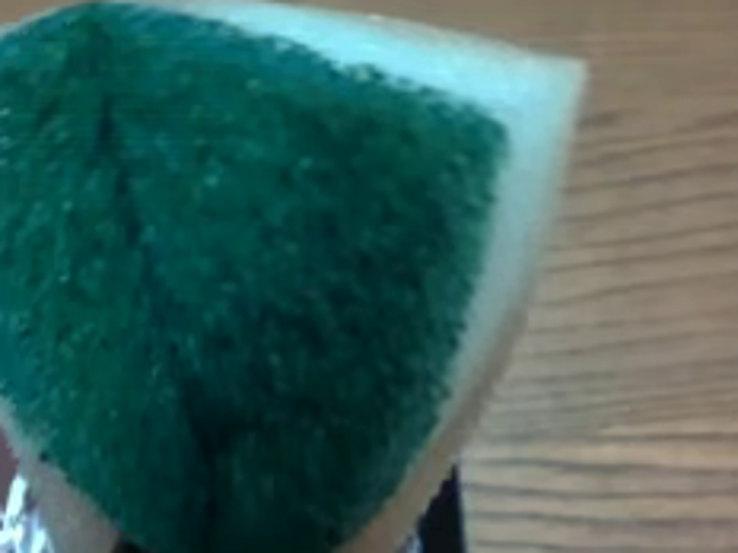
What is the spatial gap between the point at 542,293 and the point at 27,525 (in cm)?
19.8

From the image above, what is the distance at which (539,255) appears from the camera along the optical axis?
39.1 cm

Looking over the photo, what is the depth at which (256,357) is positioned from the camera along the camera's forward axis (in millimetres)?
79

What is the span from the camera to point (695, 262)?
397mm

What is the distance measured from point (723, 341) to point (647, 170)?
68 millimetres

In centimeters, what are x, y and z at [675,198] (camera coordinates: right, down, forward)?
(11.2, -3.0, 40.3)

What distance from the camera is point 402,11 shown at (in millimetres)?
414

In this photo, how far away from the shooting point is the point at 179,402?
7.9 centimetres

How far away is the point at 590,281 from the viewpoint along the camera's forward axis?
39.1cm

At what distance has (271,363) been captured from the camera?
3.14 inches

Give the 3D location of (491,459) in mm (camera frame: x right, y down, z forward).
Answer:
(40, 62, 370)

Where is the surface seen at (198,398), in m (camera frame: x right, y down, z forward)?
(-0.013, 0.009, 0.079)

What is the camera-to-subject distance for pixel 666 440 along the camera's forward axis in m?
0.378

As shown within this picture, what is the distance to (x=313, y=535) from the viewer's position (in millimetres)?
82
